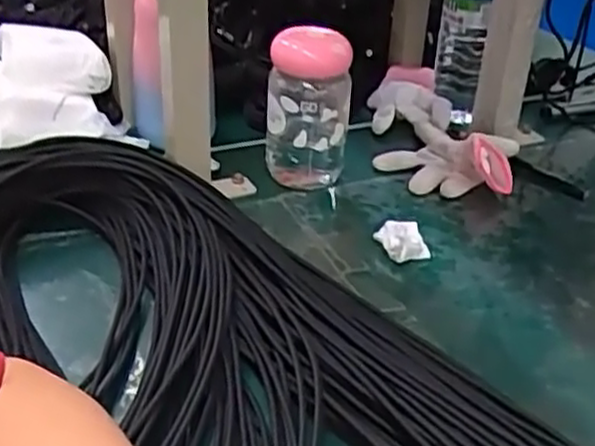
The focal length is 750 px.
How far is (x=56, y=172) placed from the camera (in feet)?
1.94

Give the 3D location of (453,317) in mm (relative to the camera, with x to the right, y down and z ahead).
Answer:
(111, 67, 534)

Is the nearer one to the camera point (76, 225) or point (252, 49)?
point (76, 225)

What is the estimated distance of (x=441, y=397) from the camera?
437 millimetres

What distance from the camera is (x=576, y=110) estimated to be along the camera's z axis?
0.85 metres

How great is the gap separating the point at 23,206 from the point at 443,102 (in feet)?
1.39

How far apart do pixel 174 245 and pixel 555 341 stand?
0.918 feet

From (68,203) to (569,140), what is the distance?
1.742 feet

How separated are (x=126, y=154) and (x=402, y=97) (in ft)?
1.04

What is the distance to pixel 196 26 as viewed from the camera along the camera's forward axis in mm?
561

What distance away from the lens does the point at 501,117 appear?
2.545 feet

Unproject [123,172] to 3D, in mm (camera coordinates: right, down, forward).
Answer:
(-134, -39, 586)

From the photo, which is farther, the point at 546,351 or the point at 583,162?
the point at 583,162

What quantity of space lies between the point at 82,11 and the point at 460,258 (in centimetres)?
56.3

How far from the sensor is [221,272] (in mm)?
516

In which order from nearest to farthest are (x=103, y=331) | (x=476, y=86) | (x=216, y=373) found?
(x=216, y=373) < (x=103, y=331) < (x=476, y=86)

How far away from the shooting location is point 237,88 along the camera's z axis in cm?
78.1

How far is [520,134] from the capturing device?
763 mm

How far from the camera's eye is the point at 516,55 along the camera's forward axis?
72.0 centimetres

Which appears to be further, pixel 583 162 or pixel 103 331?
pixel 583 162

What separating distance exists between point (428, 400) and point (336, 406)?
54 mm

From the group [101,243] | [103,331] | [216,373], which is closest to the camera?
[216,373]

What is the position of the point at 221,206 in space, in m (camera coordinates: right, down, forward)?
(-0.057, -0.012, 0.568)
